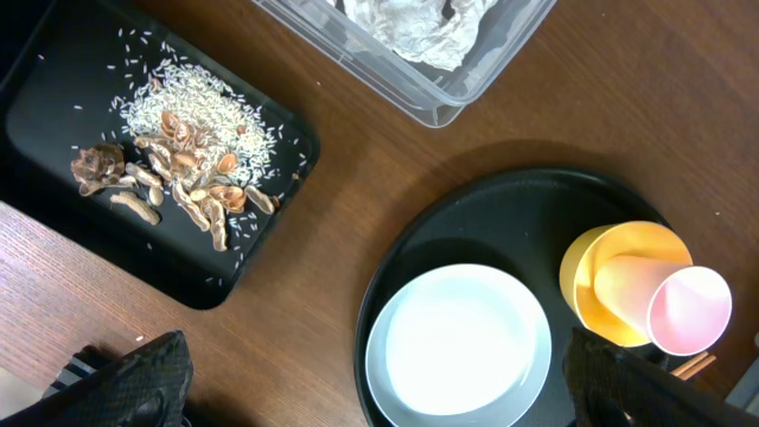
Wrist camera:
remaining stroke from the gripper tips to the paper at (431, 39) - 12.1 in
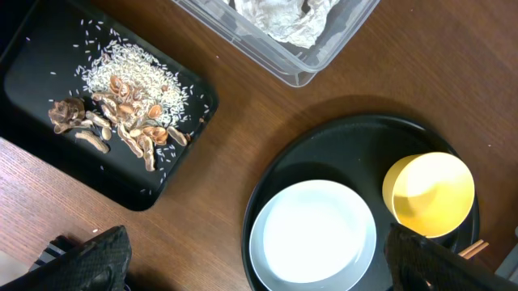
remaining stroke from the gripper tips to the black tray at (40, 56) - 10.8 in
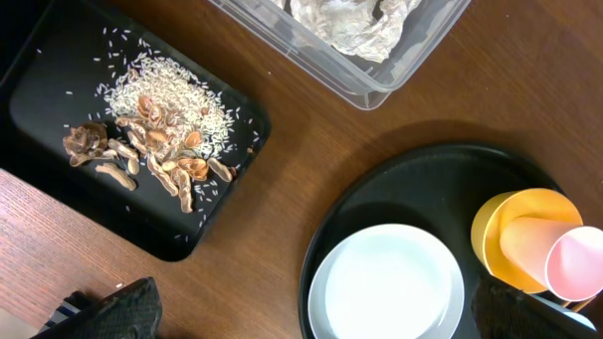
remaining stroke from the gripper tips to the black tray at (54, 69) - 10.9 in
